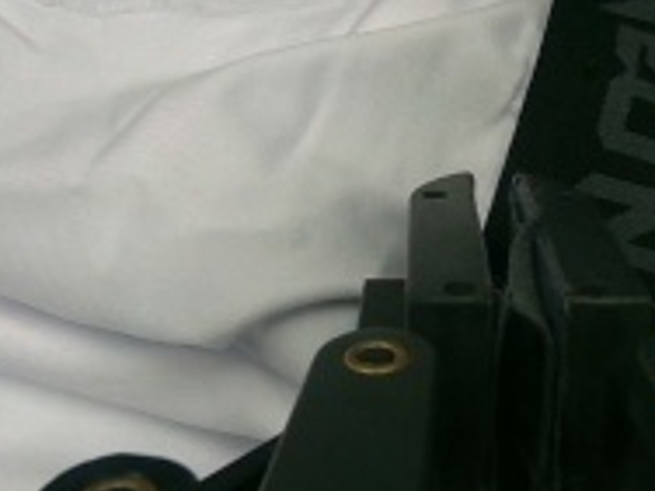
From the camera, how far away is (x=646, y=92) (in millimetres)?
120

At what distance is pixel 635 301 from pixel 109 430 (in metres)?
0.084

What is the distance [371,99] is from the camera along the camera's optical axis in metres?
0.133

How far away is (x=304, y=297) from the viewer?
0.366ft

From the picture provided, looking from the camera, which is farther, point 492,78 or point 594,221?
point 492,78

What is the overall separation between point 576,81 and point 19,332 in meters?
0.102

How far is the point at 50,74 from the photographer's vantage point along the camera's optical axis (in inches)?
6.18

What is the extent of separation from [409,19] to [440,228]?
2.66 inches

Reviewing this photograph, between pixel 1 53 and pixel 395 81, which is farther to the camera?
pixel 1 53

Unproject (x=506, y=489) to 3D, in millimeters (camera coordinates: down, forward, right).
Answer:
(29, 88, 22)

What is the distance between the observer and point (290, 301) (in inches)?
4.39

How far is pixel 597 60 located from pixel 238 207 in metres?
0.066

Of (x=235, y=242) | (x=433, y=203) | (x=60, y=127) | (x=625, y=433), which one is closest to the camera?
(x=625, y=433)

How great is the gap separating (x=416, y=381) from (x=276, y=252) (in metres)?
0.051

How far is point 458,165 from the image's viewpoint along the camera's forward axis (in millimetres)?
123

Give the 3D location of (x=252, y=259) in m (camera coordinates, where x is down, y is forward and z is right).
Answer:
(0.002, 0.117, -0.011)

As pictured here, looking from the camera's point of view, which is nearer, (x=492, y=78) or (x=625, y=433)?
(x=625, y=433)

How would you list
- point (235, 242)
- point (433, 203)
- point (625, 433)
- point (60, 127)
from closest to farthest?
1. point (625, 433)
2. point (433, 203)
3. point (235, 242)
4. point (60, 127)

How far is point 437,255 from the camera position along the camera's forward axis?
0.285 ft

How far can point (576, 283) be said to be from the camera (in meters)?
0.076

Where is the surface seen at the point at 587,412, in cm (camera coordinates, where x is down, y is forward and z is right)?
(1.8, 7.6, 2.7)

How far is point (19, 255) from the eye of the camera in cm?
13.2
